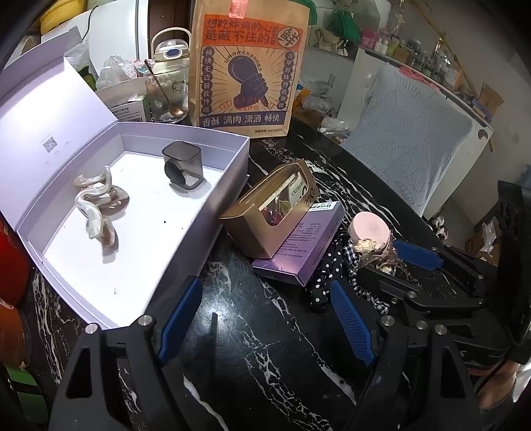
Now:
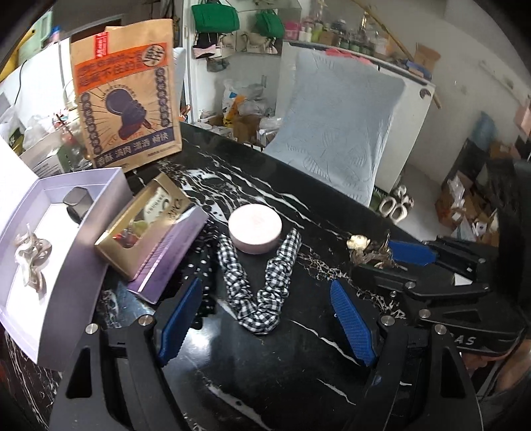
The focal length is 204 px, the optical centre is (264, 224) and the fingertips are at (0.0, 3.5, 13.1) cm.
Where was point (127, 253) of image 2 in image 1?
[269, 230]
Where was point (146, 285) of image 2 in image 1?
[303, 268]
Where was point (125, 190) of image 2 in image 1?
[245, 162]
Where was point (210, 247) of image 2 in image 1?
[341, 241]
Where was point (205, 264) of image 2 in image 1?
[340, 255]
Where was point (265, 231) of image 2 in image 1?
[378, 238]
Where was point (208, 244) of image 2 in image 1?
[341, 238]
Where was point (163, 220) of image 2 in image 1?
[300, 206]
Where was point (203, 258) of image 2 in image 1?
[338, 250]
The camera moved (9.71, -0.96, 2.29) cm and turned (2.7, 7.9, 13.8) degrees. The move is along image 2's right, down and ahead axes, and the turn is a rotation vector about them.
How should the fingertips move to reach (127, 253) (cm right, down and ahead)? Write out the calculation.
Same point in image 1: (269, 230)
Lens distortion: too large to triangulate
Estimated depth ≈ 13.9 cm
Right of the camera ≈ -11.3 cm
Down from the camera ≈ 2.4 cm
From the fingertips = (right, down, depth) - fingertips = (-11.3, 2.4, 13.9) - (0.0, 3.5, 13.1) = (-11.3, -1.1, 0.8) cm
Between the fingers? no
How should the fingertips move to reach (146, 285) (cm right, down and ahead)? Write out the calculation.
Same point in image 1: (303, 268)
Lens distortion: too large to triangulate
Estimated depth ≈ 11.9 cm
Right of the camera ≈ -8.1 cm
Down from the camera ≈ 4.2 cm
From the fingertips = (right, down, depth) - fingertips = (-8.1, 4.2, 11.9) - (0.0, 3.5, 13.1) = (-8.1, 0.7, -1.2) cm
Between the fingers? no
